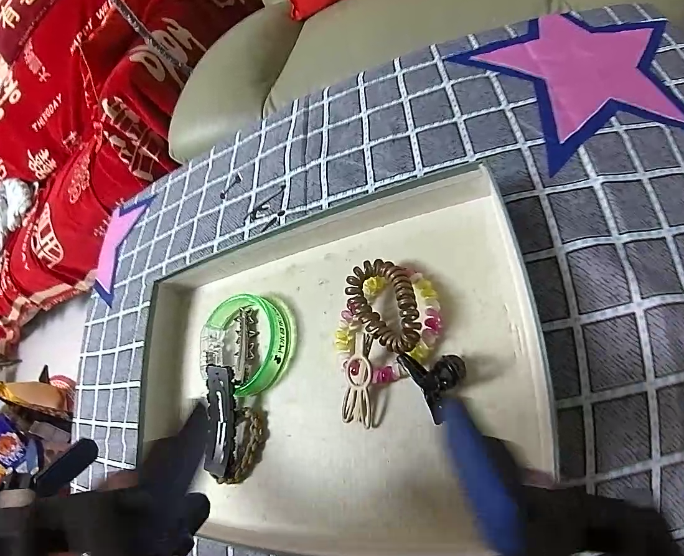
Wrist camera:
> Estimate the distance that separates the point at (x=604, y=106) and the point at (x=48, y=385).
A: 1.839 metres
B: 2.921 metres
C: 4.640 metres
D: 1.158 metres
D
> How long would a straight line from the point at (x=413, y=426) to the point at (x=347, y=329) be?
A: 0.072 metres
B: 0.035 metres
A
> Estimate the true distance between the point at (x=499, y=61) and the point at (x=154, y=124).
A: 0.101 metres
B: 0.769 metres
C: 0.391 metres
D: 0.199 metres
B
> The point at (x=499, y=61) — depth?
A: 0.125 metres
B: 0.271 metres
B
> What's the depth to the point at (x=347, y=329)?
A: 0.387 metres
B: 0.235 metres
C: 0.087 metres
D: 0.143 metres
B
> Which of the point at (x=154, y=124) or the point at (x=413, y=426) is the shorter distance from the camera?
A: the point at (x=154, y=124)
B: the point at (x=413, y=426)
B
